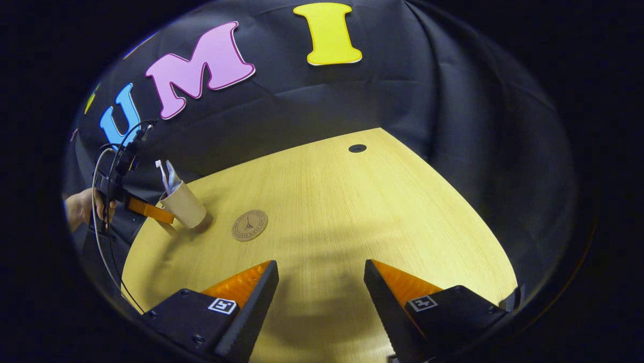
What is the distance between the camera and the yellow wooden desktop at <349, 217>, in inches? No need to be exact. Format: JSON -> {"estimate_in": 12}
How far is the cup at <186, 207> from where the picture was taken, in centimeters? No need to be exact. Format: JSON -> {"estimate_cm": 30}
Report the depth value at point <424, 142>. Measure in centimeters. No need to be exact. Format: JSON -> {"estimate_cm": 53}
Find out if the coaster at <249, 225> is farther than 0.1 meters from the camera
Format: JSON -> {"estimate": true}
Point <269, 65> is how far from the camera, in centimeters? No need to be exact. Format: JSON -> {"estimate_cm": 37}
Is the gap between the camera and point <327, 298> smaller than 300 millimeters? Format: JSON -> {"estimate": true}
